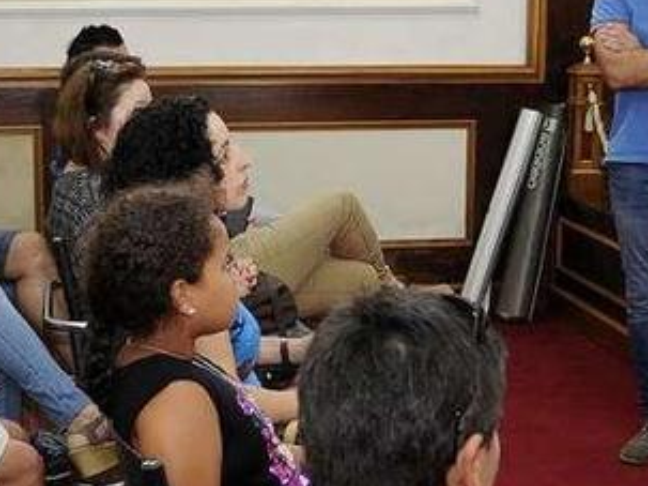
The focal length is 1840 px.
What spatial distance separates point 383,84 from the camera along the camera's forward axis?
675 centimetres

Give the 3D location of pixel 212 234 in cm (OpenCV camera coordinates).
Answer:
(-17, -1, 283)

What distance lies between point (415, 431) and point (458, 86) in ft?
16.8

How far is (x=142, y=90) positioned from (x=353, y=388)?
288 cm

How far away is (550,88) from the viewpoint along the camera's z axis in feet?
22.4

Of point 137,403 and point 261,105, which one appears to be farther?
point 261,105

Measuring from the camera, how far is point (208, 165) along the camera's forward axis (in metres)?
3.76

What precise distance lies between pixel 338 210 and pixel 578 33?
7.29 feet

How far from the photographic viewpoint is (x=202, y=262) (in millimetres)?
2778

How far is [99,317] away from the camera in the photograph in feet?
9.21

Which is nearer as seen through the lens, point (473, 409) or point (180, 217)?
point (473, 409)

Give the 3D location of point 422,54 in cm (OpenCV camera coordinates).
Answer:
(36, -69, 677)

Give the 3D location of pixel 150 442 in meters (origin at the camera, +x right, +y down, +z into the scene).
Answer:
(-0.25, 0.28, 2.61)

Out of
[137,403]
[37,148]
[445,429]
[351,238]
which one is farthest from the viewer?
[37,148]

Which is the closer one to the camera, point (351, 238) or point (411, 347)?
point (411, 347)

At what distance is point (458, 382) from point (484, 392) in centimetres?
4

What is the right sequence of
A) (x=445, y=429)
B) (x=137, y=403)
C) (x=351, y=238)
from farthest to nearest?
(x=351, y=238), (x=137, y=403), (x=445, y=429)

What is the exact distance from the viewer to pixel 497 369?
1.83m

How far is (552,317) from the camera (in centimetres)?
672

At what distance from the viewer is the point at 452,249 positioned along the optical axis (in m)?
6.90

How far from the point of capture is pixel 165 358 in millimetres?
2701

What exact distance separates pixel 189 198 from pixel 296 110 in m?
3.87

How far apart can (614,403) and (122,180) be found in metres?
2.26
